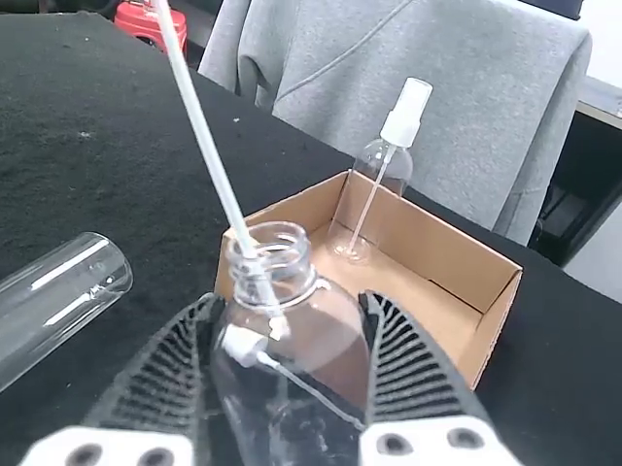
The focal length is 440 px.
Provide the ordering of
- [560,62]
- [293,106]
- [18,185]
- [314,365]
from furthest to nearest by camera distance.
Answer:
[293,106] → [560,62] → [18,185] → [314,365]

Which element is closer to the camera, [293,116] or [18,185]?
[18,185]

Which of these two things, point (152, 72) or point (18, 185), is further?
point (152, 72)

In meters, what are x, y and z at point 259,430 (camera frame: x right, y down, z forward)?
(-0.012, 0.052, 0.115)

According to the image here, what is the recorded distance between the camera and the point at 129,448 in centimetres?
7.8

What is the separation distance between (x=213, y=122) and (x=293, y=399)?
15.54 inches

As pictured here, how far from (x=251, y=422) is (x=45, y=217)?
0.251 metres

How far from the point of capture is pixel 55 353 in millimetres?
226

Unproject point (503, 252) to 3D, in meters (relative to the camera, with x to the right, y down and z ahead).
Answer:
(0.187, 0.022, 0.416)

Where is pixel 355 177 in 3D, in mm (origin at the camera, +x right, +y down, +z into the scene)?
(36, -38, 316)

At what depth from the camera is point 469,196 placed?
0.606 meters

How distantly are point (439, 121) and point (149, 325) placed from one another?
0.470 metres

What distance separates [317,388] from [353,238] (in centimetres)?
22.7

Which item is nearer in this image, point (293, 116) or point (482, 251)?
point (482, 251)

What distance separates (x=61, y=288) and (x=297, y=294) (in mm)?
157

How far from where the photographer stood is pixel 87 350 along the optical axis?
23.2 centimetres

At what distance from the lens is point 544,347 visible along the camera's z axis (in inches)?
12.87

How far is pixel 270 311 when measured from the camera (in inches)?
4.57

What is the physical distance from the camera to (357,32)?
0.558 meters

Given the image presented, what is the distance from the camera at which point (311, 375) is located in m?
0.114

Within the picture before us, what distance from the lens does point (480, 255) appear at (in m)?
0.321

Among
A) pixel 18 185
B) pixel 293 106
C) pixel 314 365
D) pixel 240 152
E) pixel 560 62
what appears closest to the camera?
pixel 314 365

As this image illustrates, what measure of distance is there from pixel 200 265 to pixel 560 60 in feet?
1.573
